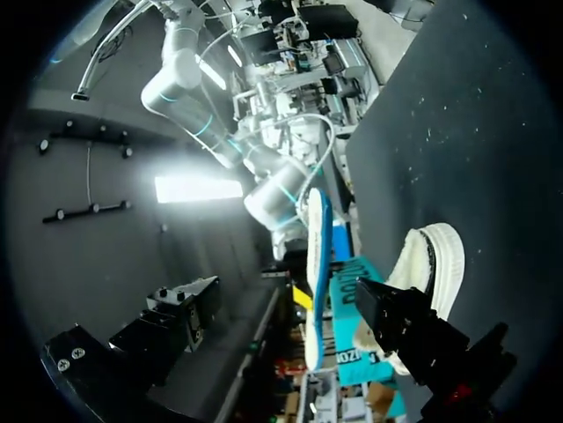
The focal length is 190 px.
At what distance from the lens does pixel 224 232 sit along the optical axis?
14.005ft

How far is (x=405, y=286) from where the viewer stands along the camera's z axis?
8.07 inches

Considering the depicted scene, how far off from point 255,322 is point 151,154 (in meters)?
3.96

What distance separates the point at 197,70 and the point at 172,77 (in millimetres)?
91

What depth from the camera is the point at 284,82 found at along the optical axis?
1.63 metres

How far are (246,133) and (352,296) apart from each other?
0.66 m

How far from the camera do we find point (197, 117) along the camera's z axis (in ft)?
1.61

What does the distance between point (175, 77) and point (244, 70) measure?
5.61m

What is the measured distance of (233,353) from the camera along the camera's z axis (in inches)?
105.55

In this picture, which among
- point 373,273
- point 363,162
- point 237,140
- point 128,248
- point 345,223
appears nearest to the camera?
point 363,162

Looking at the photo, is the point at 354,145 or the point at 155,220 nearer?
the point at 354,145

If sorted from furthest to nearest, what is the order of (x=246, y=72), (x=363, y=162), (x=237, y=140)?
(x=246, y=72) → (x=237, y=140) → (x=363, y=162)

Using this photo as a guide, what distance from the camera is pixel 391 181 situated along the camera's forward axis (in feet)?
0.99

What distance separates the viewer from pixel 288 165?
42.8cm

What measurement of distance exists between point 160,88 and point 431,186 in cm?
62.1

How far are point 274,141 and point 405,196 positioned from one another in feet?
7.23

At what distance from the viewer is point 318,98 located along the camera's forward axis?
11.323ft

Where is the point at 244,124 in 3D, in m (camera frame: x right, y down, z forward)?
(-0.337, -0.727, 1.323)

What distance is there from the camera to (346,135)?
4.033 feet

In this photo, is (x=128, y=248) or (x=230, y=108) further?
(x=230, y=108)

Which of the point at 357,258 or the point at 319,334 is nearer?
the point at 319,334

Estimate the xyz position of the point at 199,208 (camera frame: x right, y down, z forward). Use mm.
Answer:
(-1749, -162, 3440)

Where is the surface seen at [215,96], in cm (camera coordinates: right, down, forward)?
(-172.8, -293.0, 362.4)
